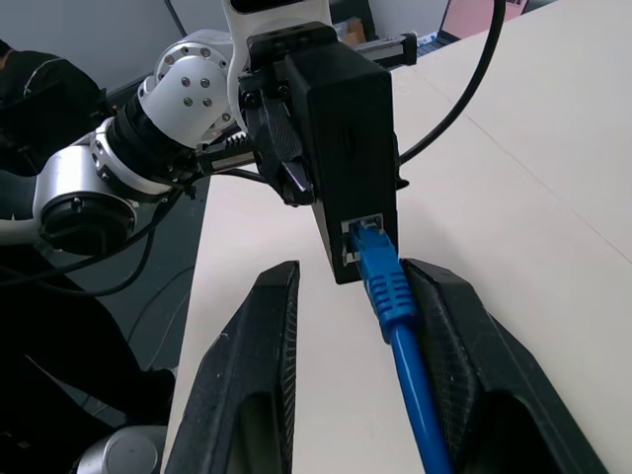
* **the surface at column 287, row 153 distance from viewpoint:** 5in
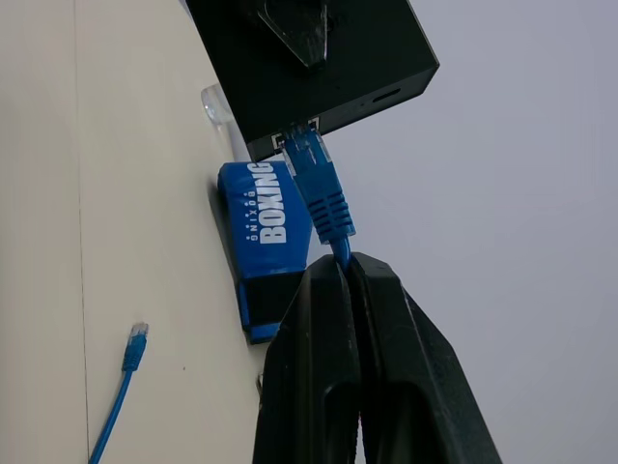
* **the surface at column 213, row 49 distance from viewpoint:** 4in
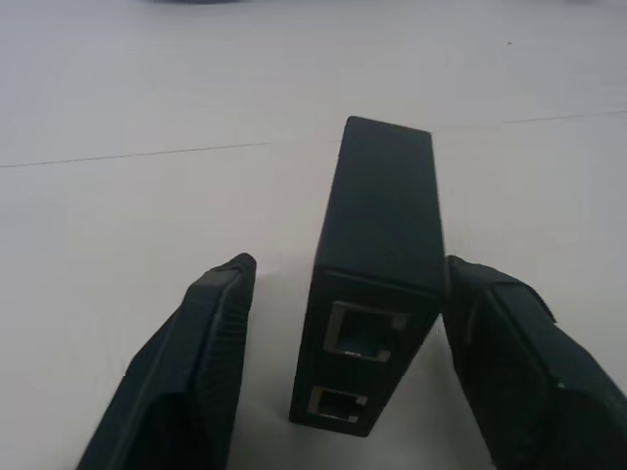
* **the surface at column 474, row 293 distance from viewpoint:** 3in
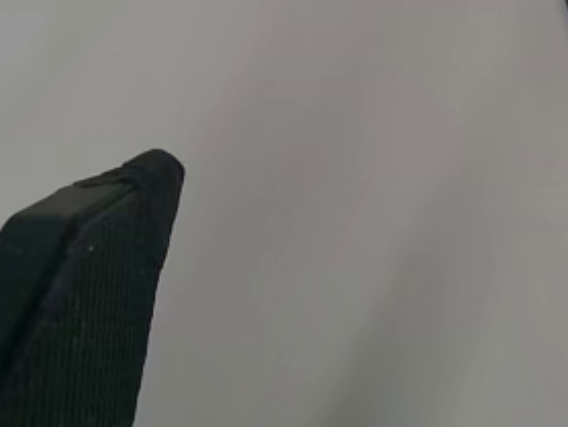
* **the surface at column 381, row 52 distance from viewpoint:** 10in
